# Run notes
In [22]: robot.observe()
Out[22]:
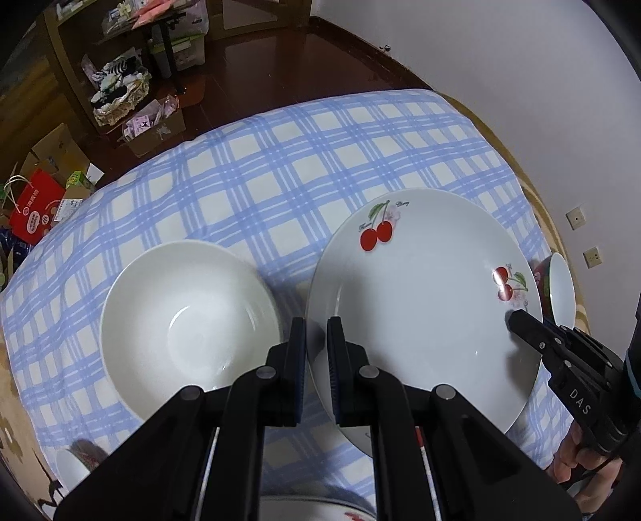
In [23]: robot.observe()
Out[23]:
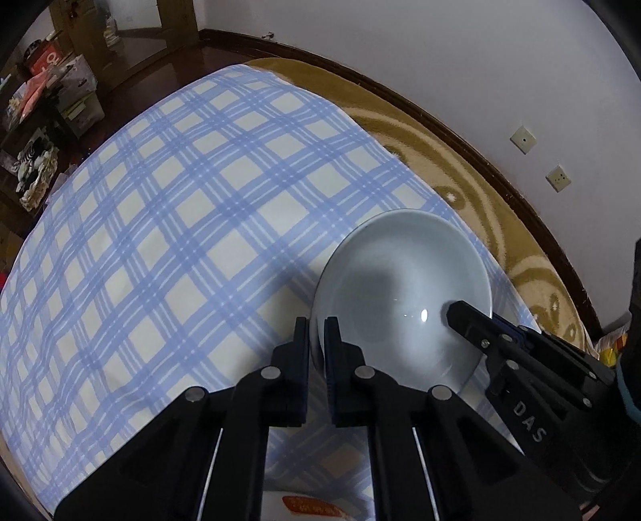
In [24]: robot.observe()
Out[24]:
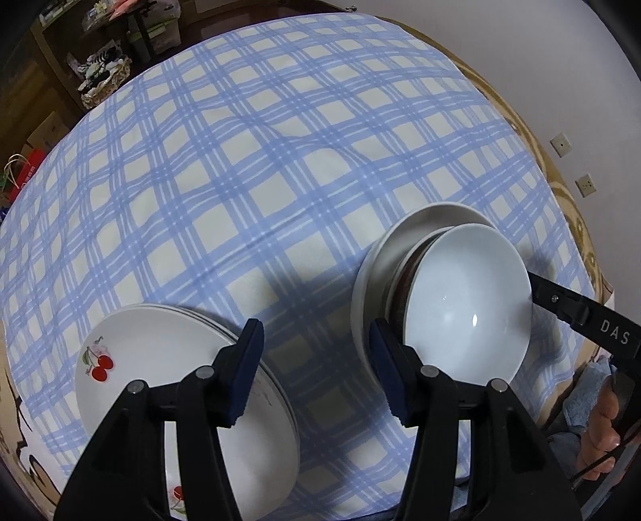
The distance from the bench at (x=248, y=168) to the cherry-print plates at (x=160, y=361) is 7 in.
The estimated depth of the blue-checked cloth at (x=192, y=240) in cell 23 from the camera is 7 in.
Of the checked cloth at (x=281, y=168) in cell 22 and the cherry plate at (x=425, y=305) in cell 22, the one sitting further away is the checked cloth.
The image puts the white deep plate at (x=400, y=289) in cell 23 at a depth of 6 in.
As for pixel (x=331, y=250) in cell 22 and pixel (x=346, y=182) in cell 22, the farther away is pixel (x=346, y=182) in cell 22.
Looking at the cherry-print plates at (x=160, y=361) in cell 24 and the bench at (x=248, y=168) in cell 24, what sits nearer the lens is the cherry-print plates.
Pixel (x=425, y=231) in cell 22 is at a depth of 7 in.
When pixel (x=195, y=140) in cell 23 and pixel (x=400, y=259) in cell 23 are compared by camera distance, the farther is pixel (x=195, y=140) in cell 23.
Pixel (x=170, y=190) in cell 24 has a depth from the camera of 7 in.
